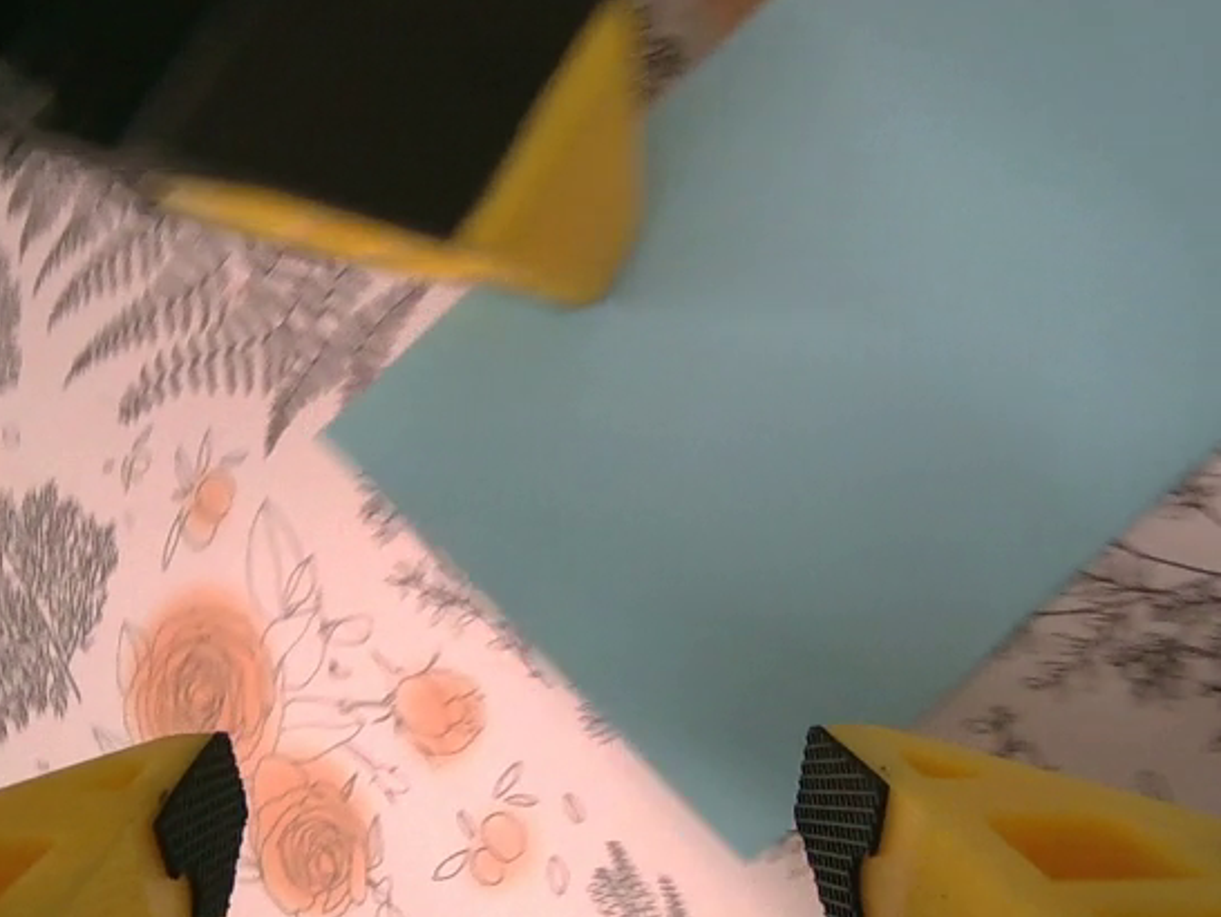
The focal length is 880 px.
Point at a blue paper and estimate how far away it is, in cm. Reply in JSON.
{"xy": [900, 358], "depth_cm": 15.1}
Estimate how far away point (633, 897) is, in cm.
15.2
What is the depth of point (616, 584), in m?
0.16
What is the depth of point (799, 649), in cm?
14.9
